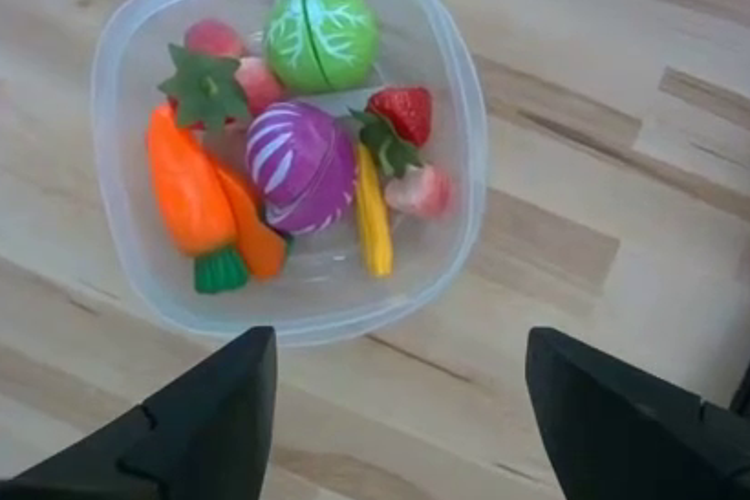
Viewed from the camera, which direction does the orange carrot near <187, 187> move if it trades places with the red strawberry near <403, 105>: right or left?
Right.

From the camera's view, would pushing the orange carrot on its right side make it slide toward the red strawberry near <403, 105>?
No.

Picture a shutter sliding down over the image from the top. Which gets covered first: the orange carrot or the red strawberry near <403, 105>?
The red strawberry.

